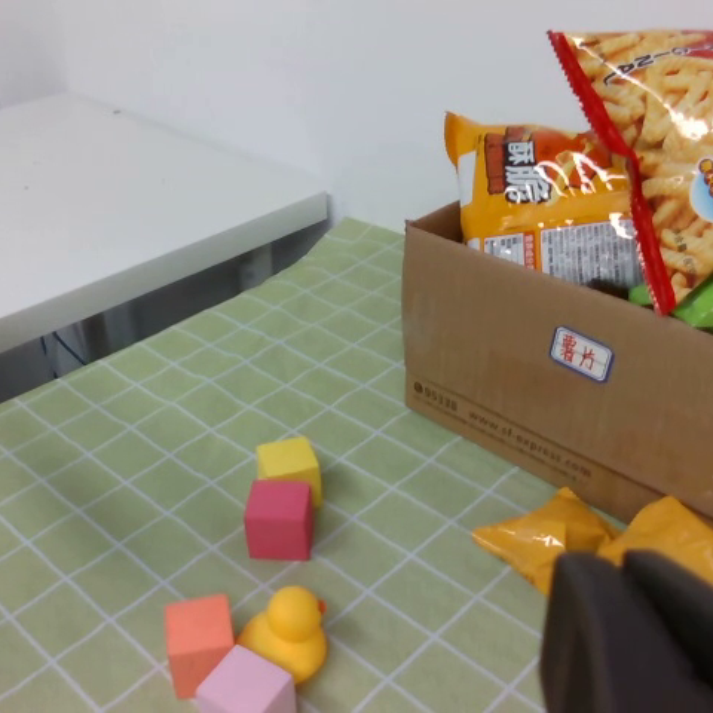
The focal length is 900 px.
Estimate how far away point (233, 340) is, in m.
0.797
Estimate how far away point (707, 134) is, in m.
0.457
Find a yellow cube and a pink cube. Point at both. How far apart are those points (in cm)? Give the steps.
Yellow cube: at (290, 459), depth ≈ 59.3 cm
Pink cube: at (247, 684), depth ≈ 44.5 cm
Offset in the image plane ≈ 10.0 cm
Depth offset = 59.3 - 44.5 = 14.8 cm
Straight-line distance = sqrt(offset in the image plane^2 + depth offset^2) = sqrt(10.0^2 + 14.8^2) = 17.9 cm
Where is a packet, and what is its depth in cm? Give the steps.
Position in the image: (652, 89)
Opposite edges: (641, 31), (649, 287)
Span in the image = sqrt((649 - 641)^2 + (287 - 31)^2) = 256 px
Actual span ≈ 13.6 cm
Depth = focal length * actual span / span in the image = 900 * 13.6 / 256 = 47.8 cm
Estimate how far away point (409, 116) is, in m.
0.864
